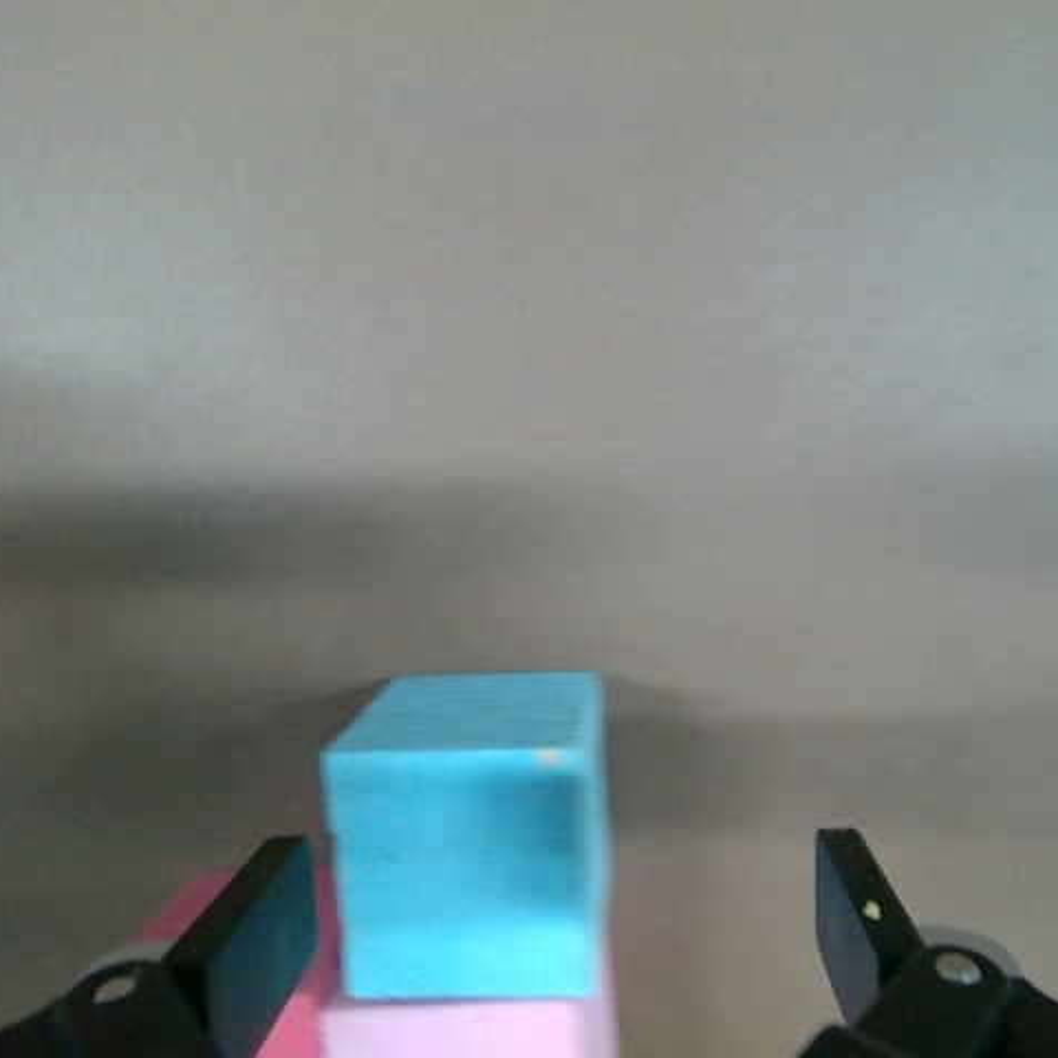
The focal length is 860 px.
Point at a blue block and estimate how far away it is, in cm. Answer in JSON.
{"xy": [466, 783], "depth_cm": 18.0}
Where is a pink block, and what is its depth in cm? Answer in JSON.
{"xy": [474, 1026], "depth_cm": 19.0}
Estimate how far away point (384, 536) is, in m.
0.239
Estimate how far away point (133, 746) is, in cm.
25.2
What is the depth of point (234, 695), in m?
0.248
